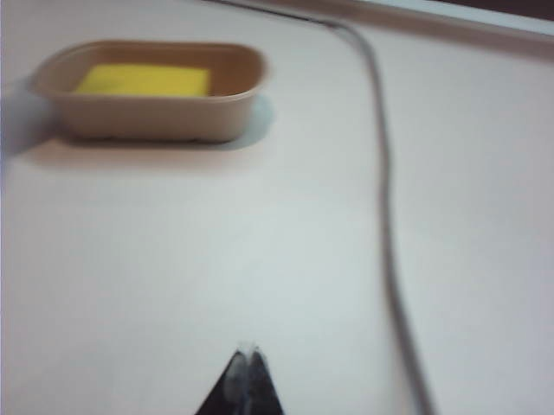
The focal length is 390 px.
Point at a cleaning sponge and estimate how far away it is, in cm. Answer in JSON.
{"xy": [144, 80], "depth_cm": 35.1}
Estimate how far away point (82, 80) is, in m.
0.351
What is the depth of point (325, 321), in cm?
21.4
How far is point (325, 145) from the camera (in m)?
0.334
